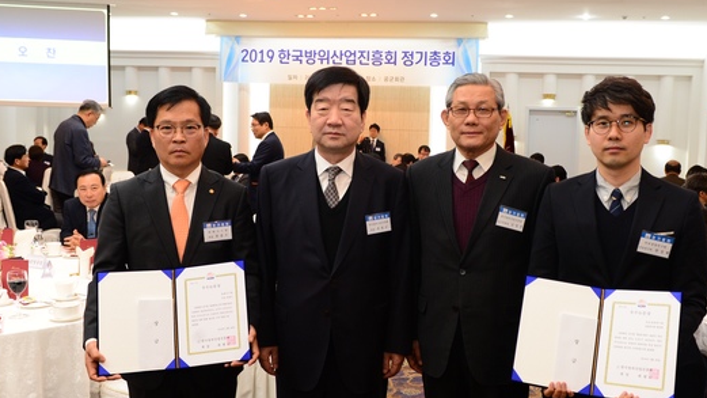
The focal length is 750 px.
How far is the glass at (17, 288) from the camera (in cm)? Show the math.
Opposite edges: (16, 270), (16, 315)
Actual size ≈ 17.9 cm
Size in pixels = 315 − 270 = 45 px
Depth = focal length × actual size / size in pixels = 750 × 17.9 / 45 = 298.3 cm
